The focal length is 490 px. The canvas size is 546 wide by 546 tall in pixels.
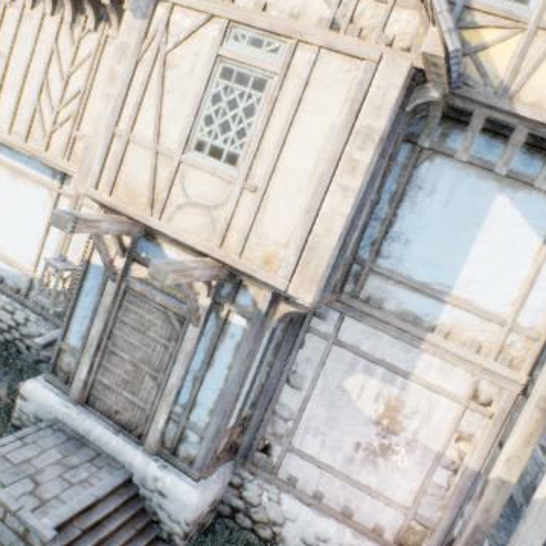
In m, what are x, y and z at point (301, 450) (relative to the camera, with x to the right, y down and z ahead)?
(0.43, 2.65, 7.33)

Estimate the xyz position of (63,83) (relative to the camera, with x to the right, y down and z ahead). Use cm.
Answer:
(-370, -337, 867)

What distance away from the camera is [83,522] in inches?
235

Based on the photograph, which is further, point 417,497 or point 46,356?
point 46,356

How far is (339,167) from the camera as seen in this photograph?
5741 millimetres

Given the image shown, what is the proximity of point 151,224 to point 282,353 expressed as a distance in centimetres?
265

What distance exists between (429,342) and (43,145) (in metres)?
7.43

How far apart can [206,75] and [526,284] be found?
4.94 m

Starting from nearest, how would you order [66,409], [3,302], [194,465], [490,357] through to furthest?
[490,357], [194,465], [66,409], [3,302]

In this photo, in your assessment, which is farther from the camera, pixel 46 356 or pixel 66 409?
pixel 46 356

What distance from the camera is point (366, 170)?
221 inches

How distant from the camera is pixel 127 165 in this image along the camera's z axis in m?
6.86

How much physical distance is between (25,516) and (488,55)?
7485 mm

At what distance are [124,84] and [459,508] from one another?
745 centimetres

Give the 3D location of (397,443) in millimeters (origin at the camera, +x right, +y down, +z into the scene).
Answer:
(1769, 2402, 6915)

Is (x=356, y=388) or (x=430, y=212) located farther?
(x=356, y=388)

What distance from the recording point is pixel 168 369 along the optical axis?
688cm

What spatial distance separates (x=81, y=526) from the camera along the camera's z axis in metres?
5.89

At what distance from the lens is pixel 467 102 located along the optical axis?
5864 mm

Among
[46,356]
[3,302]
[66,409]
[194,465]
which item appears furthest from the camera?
[3,302]

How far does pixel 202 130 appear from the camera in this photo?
6402mm

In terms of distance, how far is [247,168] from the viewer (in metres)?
6.14

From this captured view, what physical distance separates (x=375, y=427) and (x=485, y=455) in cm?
147
